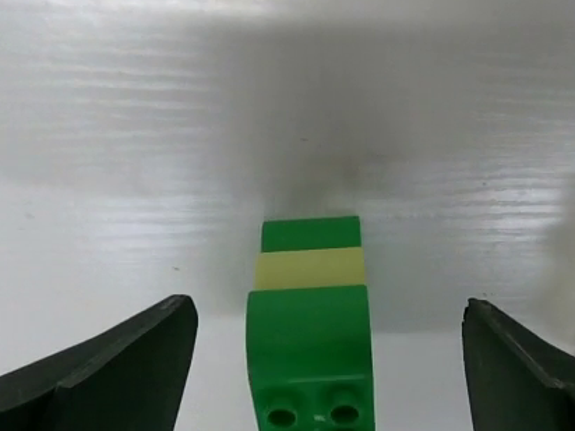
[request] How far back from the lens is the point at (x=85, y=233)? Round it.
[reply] 7 inches.
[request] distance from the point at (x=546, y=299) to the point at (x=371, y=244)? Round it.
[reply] 3 inches.
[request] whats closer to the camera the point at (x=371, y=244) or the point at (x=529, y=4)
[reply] The point at (x=529, y=4).
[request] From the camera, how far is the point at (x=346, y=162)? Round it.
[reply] 7 inches.
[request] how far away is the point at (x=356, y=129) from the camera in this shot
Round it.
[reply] 7 inches.
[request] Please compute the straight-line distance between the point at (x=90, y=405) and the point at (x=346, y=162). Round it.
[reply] 4 inches.
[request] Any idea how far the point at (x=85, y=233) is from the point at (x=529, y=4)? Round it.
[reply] 6 inches.
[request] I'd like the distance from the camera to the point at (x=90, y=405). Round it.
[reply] 4 inches.
